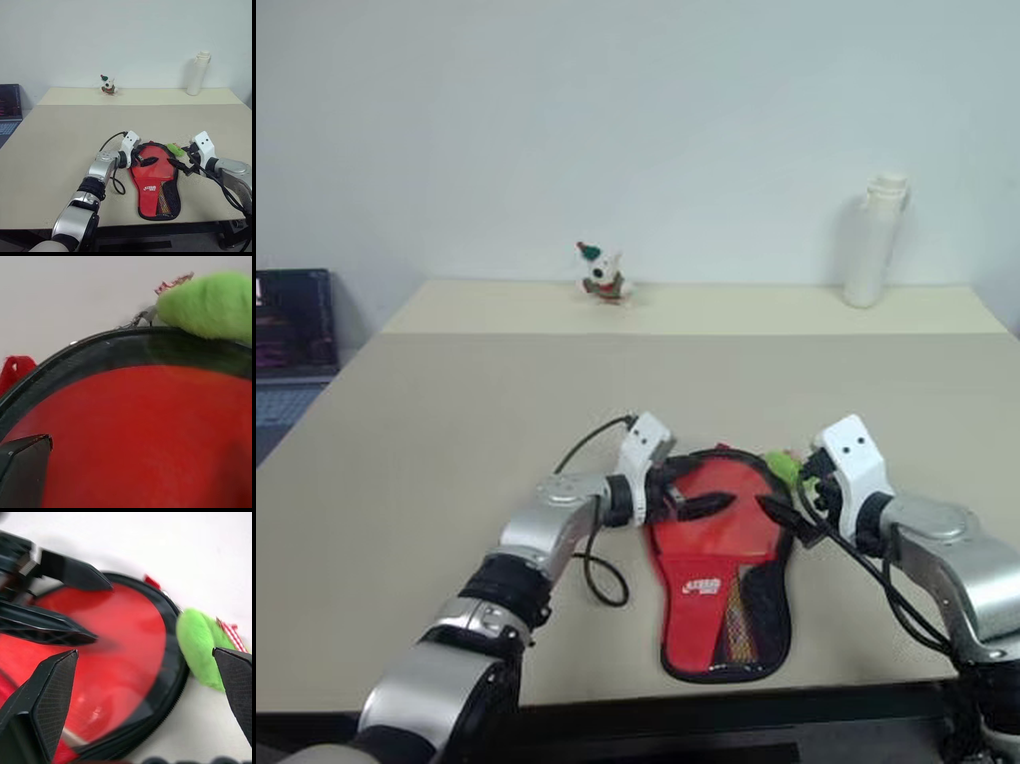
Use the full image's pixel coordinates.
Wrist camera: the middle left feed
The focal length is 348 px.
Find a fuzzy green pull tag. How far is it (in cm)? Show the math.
Location: (215, 305)
Opposite edges: (208, 338), (218, 273)
Apparent size = √((218 - 208)² + (338 - 273)²) = 66 px
True size ≈ 2.8 cm
Depth = focal length × true size / apparent size = 348 × 2.8 / 66 = 14.8 cm
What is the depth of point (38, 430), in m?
0.114
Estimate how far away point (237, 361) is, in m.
0.159
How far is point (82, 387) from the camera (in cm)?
13.3
